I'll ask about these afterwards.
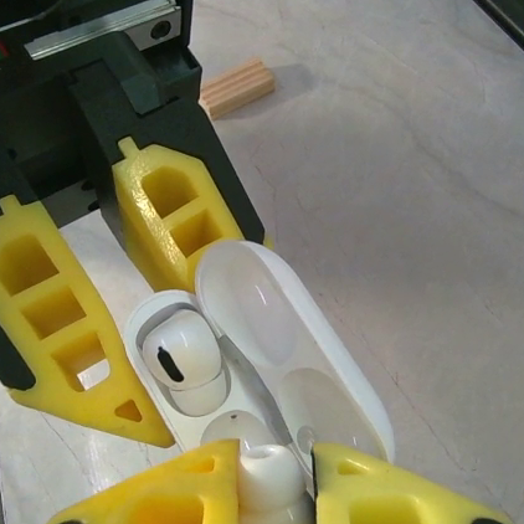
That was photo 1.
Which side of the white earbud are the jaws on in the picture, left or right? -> Right
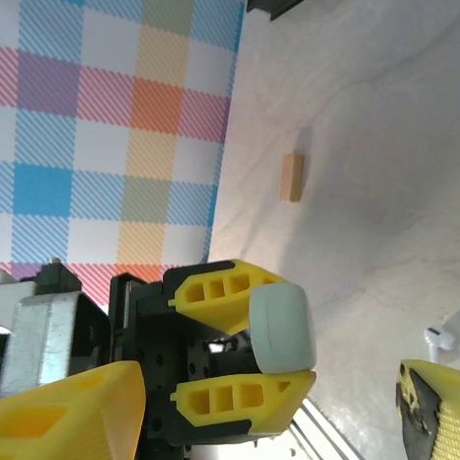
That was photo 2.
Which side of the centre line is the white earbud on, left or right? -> Right
